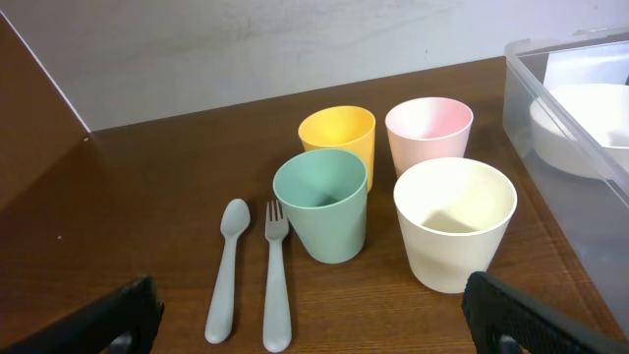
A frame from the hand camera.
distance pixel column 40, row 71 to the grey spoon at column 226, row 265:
24 inches
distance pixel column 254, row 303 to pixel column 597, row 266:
10 inches
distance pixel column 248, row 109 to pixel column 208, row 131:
3 inches
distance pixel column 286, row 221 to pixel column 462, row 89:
14 inches
